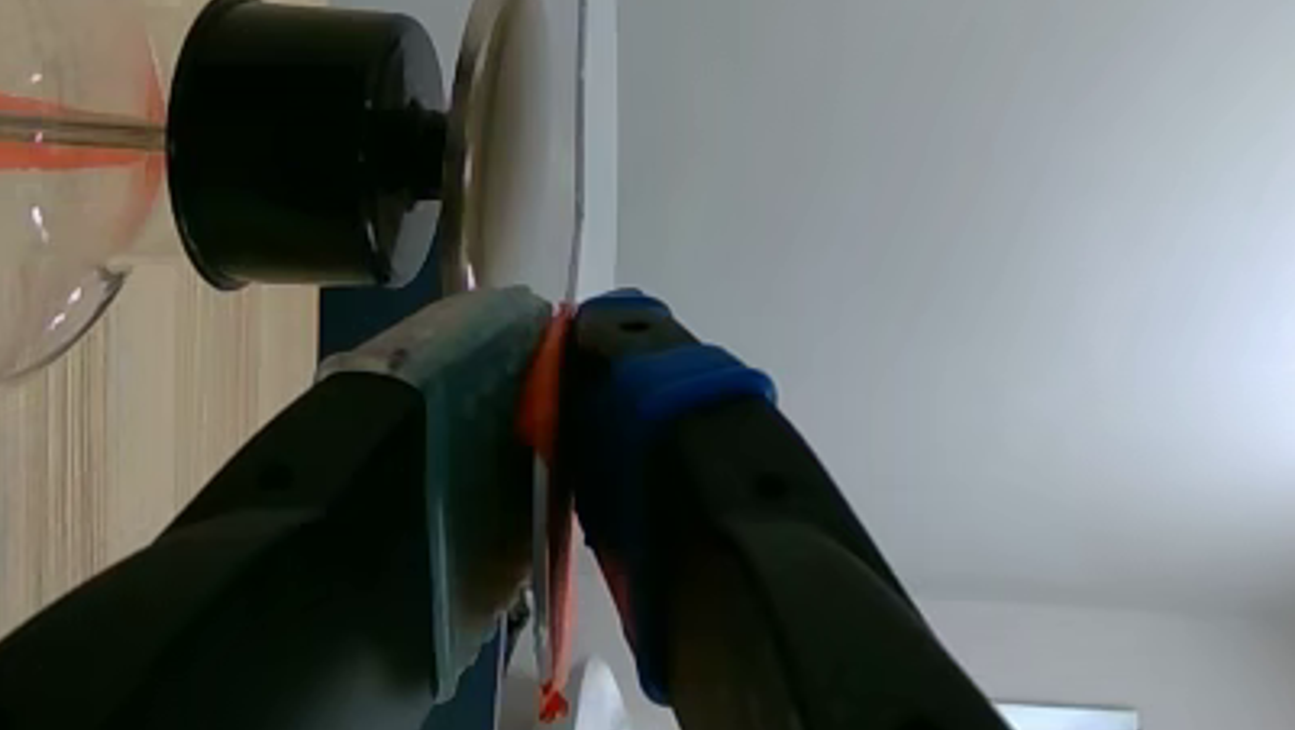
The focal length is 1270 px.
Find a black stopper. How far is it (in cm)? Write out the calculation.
Position in the image: (308, 124)
Endpoints: (306, 8), (306, 282)
Size in pixels = 282 - 8 = 274 px
Physical size ≈ 3.5 cm
Distance = focal length * physical size / size in pixels = 1270 * 3.5 / 274 = 16.2 cm
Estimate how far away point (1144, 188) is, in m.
1.461
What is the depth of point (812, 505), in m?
0.090
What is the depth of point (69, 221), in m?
0.156
